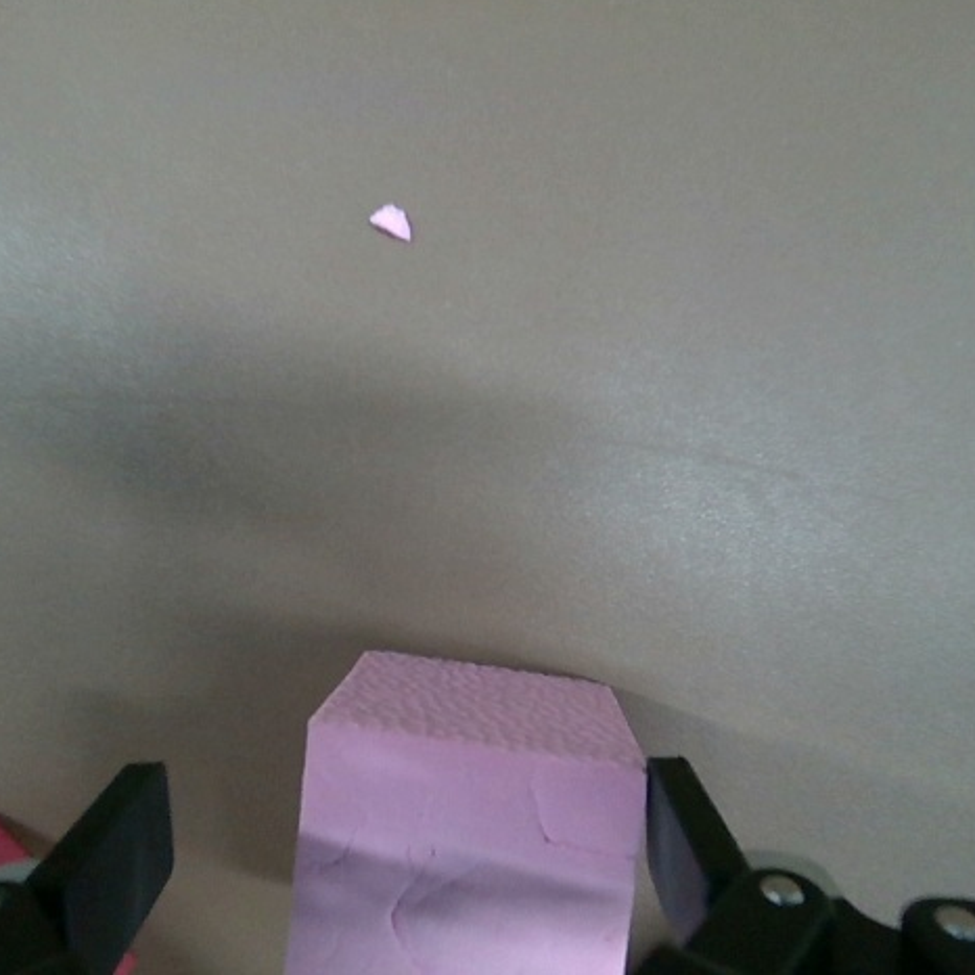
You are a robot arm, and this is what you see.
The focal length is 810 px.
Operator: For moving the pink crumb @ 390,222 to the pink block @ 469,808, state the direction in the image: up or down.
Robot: Down.
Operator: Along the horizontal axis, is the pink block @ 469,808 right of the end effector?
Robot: Yes.
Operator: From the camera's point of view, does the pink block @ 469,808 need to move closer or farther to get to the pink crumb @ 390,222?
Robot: Farther.
